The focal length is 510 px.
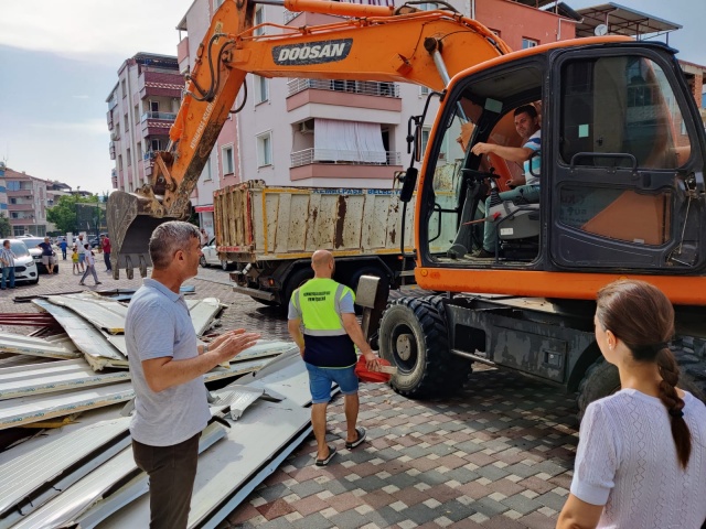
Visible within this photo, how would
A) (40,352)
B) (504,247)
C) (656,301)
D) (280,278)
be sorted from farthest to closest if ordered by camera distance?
1. (280,278)
2. (40,352)
3. (504,247)
4. (656,301)

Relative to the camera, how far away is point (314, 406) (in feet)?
13.5

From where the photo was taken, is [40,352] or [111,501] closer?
[111,501]

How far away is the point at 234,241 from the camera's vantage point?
10.2 meters

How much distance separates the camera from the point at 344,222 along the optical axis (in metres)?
10.5

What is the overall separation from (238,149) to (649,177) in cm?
2356

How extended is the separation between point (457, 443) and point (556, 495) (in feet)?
3.24

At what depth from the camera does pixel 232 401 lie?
4.70 metres

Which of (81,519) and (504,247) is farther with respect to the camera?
(504,247)

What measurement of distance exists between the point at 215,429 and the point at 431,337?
233 centimetres

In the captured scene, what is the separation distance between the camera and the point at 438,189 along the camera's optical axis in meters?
5.07

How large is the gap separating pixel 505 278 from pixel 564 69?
5.26ft

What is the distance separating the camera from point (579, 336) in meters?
3.81

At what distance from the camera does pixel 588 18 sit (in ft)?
65.1

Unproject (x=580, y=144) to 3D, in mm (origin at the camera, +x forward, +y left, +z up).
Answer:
(3652, -1626, 854)

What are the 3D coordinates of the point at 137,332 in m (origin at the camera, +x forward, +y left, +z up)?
(2.27, 0.95, -0.30)

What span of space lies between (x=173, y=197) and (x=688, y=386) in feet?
19.9

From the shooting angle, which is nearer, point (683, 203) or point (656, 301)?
point (656, 301)

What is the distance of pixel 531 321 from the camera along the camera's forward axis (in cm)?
437

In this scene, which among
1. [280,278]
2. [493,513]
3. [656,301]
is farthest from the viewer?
[280,278]

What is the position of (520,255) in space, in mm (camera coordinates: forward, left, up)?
(4293, -1402, 79)

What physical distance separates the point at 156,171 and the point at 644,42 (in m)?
6.15

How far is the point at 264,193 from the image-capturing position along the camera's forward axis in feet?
30.9
